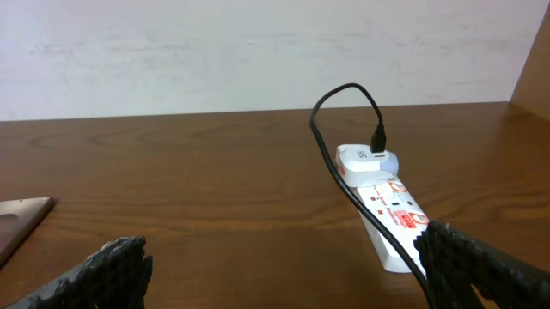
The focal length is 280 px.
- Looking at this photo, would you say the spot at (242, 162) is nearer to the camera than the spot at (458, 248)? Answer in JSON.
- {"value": false}
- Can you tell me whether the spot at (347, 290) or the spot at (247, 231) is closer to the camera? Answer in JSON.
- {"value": "spot at (347, 290)"}
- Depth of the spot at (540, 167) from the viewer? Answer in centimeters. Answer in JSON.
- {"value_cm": 41.4}
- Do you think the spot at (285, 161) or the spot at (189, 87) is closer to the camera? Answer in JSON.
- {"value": "spot at (285, 161)"}
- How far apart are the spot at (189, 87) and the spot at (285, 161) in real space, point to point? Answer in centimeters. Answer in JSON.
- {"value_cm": 28.2}
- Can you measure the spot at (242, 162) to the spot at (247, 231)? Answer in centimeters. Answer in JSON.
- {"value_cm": 14.6}
